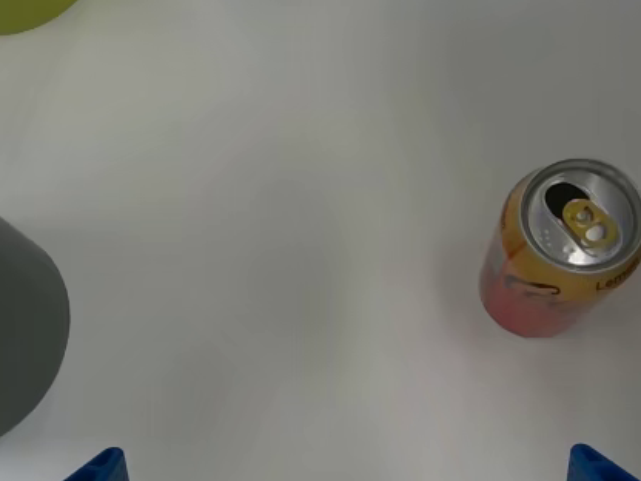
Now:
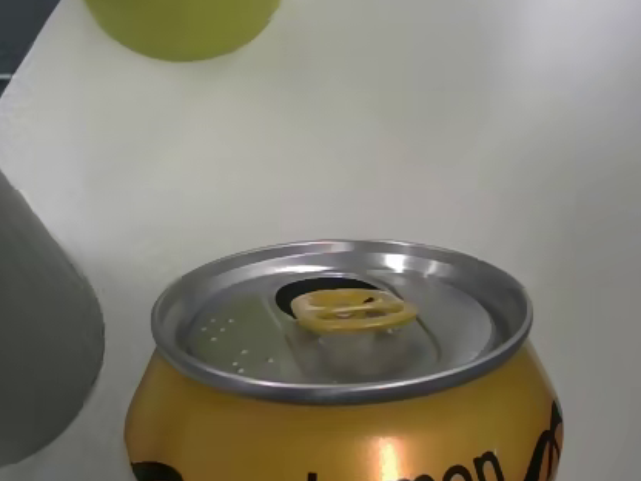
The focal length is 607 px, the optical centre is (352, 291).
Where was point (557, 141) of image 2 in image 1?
out of view
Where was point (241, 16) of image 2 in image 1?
out of view
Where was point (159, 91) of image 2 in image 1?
[30, 59]
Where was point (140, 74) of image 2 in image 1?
[9, 53]
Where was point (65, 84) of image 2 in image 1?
out of view
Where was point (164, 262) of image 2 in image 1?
[89, 197]
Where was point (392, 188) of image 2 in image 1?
[268, 44]
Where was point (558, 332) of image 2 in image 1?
[475, 96]
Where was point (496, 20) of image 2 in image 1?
out of view
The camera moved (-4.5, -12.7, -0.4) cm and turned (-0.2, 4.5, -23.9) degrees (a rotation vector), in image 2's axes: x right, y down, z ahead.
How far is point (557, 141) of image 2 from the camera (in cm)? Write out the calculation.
Same point in image 1: out of view, so can't triangulate
Depth by eye ≈ 47.6 cm
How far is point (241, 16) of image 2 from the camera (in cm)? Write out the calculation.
Same point in image 1: out of view, so can't triangulate
Depth by eye ≈ 44.4 cm
